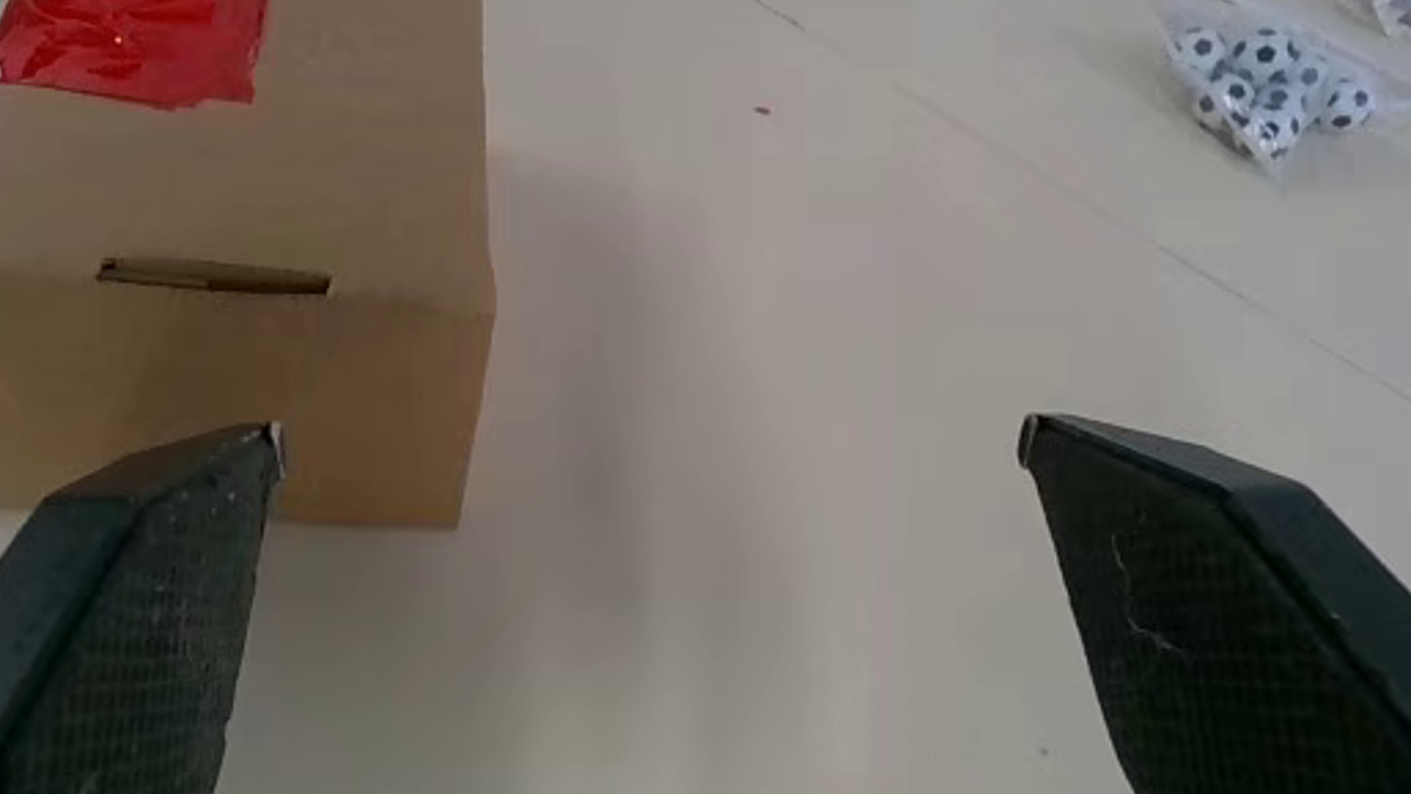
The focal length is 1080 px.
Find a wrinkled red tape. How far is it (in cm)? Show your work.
Pixel: (168, 45)
Edge pixels: (2, 17), (257, 57)
Size in pixels = √((257 - 2)² + (57 - 17)²) = 258 px
Physical size ≈ 4.2 cm
Distance = focal length × physical size / size in pixels = 1080 × 4.2 / 258 = 17.6 cm
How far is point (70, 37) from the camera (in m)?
0.18
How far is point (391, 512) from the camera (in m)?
0.20
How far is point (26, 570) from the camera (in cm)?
6.7
